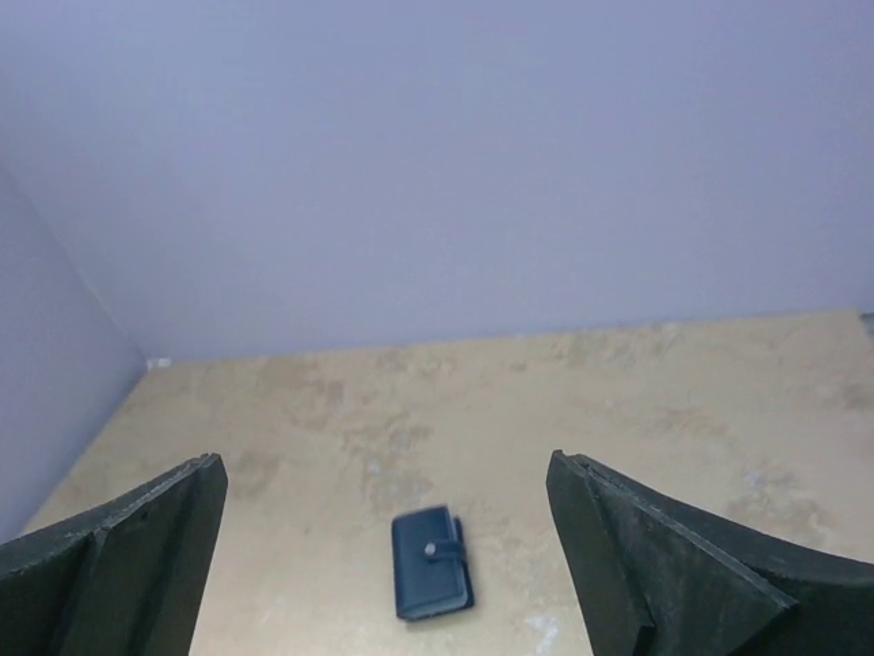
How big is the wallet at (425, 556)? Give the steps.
Physical size ≈ 10.9 cm
Endpoints: (418, 511), (436, 614)
Apparent size = √((436 − 418)² + (614 − 511)²) = 105 px
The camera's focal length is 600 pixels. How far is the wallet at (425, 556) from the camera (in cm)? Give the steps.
Depth = focal length × physical size / apparent size = 600 × 10.9 / 105 = 62.3 cm
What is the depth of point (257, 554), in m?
0.70
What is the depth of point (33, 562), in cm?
7.6
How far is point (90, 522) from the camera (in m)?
0.10
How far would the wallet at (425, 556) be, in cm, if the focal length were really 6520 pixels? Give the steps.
Depth = focal length × physical size / apparent size = 6520 × 10.9 / 105 = 676.8 cm
